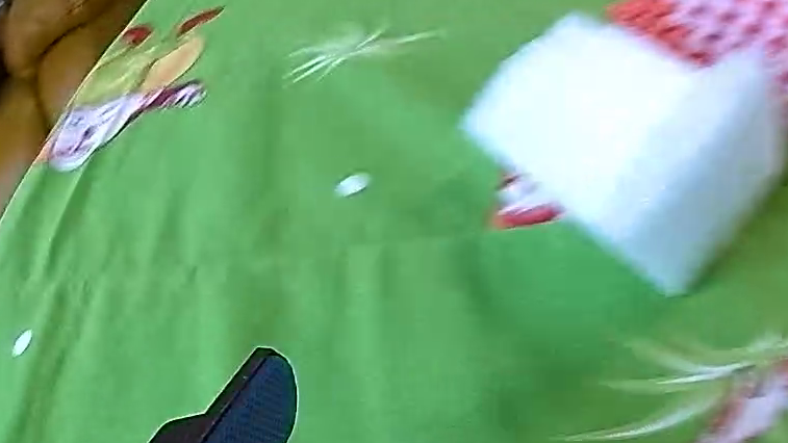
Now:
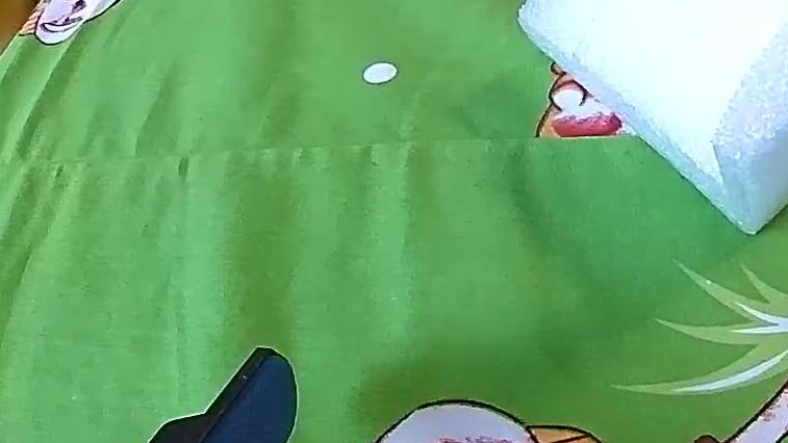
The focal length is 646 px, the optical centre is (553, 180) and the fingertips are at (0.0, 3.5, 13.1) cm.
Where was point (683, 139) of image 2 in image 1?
[598, 222]
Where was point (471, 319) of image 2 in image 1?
[432, 390]
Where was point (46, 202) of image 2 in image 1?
[76, 310]
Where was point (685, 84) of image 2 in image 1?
[594, 175]
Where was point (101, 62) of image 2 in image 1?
[113, 186]
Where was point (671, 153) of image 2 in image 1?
[594, 234]
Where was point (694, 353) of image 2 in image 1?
[623, 404]
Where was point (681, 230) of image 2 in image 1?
[611, 299]
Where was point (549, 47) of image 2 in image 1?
[490, 148]
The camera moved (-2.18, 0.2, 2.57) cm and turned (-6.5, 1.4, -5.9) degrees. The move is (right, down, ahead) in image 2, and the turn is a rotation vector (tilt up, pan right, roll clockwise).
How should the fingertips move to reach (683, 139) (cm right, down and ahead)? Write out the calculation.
In image 1: (598, 222)
Lens distortion: small
With the camera's turn undone = (598, 222) rotated by (6.5, -1.4, 5.9) degrees = (581, 152)
Parallax in x = 581 - 683 = -102 px
Pixels from centre = 581 - 553 = 28 px
Depth = (focal length × move right - pixels from centre × move ahead) / parallax = (646 × (-2.18) - 28 × 2.57) / (-102) = (-1408.28 - 71.96) / (-102) = -1480.24 / (-102) = 14.5 cm
Right of the camera = (x - centre x) × depth / focal length = (683 - 553) × 14.5 / 646 = 2.9 cm
Down from the camera = (y - centre y) × depth / focal length = (139 - 180) × 14.5 / 646 = -0.9 cm
Offset = (right, down, depth) - fingertips = (2.9, -0.9, 14.5) - (0.0, 3.5, 13.1) = (2.9, -4.4, 1.4) cm
Is that point where the fingertips would close? no
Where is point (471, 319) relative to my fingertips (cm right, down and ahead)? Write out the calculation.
In image 1: (432, 390)
Lens distortion: too large to triangulate
Depth by eye ≈ 14.0 cm
Right of the camera = (x - centre x) × depth / focal length = (471 - 553) × 14.0 / 646 = -1.8 cm
Down from the camera = (y - centre y) × depth / focal length = (319 - 180) × 14.0 / 646 = 3.0 cm
Offset = (right, down, depth) - fingertips = (-1.8, 3.0, 14.0) - (0.0, 3.5, 13.1) = (-1.8, -0.5, 0.9) cm
Is that point where the fingertips would close? maybe
